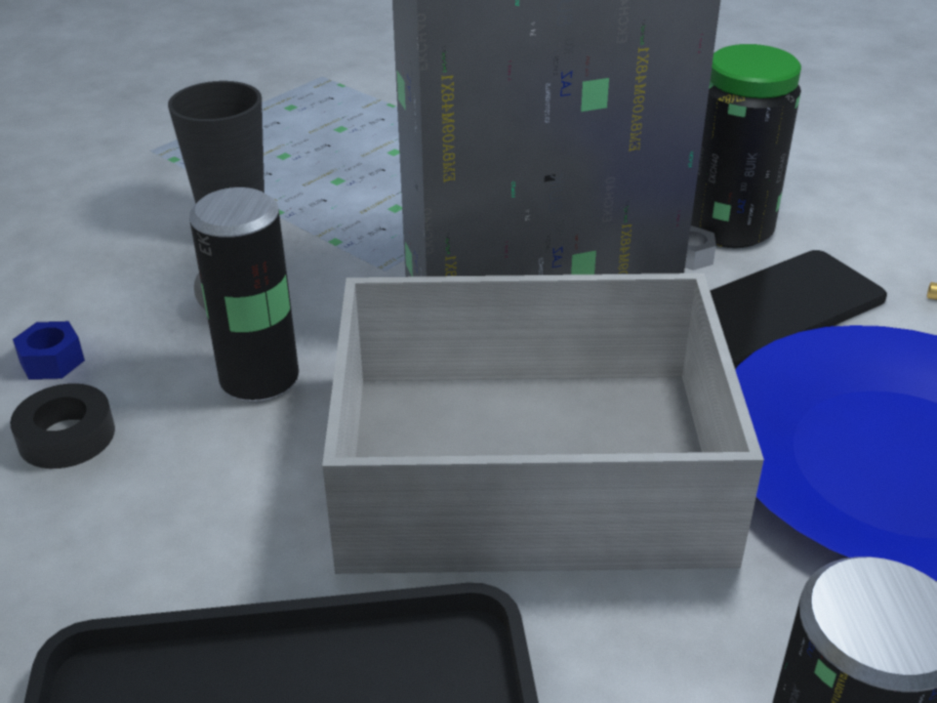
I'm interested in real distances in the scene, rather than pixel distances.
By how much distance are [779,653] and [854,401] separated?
8.42 inches

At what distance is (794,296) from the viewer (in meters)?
0.82

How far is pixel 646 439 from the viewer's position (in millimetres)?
703

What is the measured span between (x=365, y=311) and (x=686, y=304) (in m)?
0.20

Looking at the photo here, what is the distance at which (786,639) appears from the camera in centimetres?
58.6

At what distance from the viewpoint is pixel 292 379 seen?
0.74m

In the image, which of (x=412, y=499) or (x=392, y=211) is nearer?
(x=412, y=499)

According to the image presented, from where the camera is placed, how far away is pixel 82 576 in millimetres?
622

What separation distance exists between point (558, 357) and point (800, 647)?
0.32 metres

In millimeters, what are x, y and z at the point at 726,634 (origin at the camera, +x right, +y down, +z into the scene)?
(135, 147, 588)

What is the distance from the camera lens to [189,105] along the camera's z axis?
85.6 centimetres

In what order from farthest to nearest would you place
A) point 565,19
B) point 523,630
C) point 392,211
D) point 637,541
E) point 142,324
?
point 392,211 > point 142,324 > point 565,19 > point 637,541 > point 523,630

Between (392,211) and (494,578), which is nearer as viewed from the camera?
(494,578)

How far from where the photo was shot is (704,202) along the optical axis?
0.86m

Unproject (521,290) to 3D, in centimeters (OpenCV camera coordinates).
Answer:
(3.3, -3.8, 70.7)

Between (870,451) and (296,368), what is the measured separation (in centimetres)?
36.7

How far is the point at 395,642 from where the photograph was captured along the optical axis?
1.908 feet

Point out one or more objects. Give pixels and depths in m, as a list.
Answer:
- phone (791,301): 0.811 m
- jar (746,143): 0.820 m
